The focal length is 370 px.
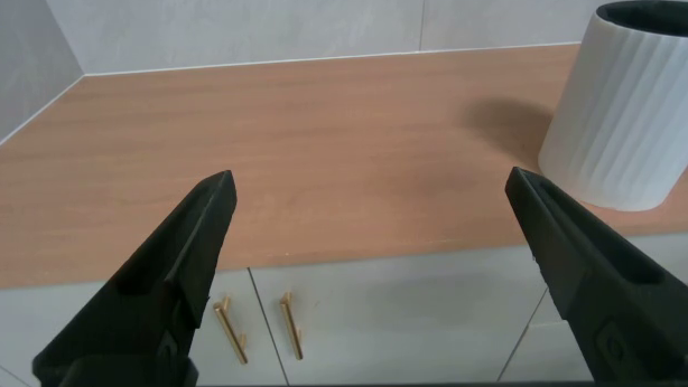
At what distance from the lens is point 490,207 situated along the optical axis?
0.446m

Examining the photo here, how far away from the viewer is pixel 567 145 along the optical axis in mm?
440

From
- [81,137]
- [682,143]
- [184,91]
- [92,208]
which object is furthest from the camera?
[184,91]

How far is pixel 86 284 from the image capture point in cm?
39.0

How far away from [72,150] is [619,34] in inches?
29.24

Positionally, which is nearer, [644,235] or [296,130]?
[644,235]

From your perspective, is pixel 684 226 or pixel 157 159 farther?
pixel 157 159

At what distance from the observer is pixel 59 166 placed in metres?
0.537

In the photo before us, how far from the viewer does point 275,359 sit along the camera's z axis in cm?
60.0

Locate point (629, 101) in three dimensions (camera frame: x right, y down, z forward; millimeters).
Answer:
(293, -95, 366)

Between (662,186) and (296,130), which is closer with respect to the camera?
(662,186)

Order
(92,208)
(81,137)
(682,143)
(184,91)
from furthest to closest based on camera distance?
(184,91) → (81,137) → (92,208) → (682,143)

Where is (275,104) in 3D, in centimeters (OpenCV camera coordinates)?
(-12.9, -16.6, 67.9)

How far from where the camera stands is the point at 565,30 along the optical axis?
0.870 meters

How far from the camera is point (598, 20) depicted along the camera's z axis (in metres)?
0.375

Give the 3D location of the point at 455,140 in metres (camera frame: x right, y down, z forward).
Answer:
(0.175, -0.084, 0.568)

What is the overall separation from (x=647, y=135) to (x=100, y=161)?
2.322 ft

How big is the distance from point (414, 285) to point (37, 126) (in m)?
0.693

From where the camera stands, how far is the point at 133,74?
0.821 m

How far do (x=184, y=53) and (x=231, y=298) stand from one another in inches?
24.75

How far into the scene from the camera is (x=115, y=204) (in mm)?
467

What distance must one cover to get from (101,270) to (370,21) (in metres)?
0.714

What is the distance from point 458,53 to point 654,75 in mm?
580
